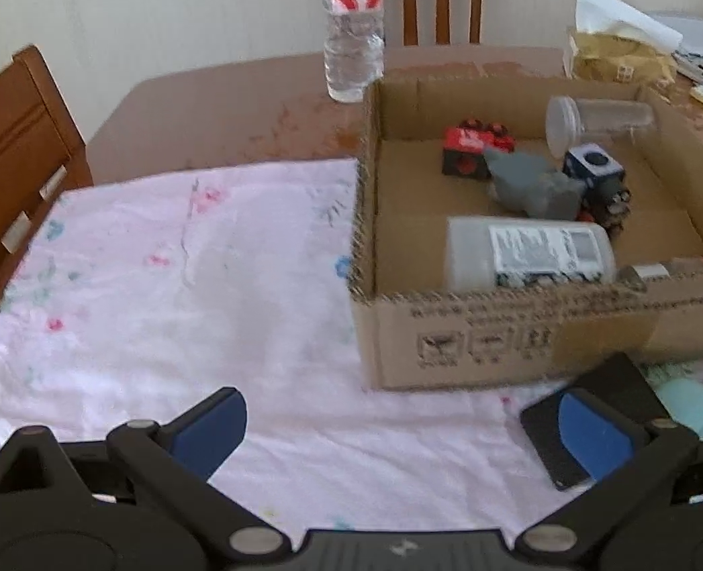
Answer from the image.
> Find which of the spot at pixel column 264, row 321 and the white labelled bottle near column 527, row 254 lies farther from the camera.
spot at pixel column 264, row 321
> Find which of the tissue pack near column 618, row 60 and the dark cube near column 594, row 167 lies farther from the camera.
tissue pack
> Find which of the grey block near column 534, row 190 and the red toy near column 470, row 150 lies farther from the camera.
red toy
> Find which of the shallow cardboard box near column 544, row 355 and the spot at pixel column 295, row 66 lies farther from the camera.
spot at pixel column 295, row 66
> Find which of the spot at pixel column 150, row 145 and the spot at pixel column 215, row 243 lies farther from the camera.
spot at pixel column 150, row 145
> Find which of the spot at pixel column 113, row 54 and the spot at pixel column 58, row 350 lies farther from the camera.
spot at pixel column 113, row 54
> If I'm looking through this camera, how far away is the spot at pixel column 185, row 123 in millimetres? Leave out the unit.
523
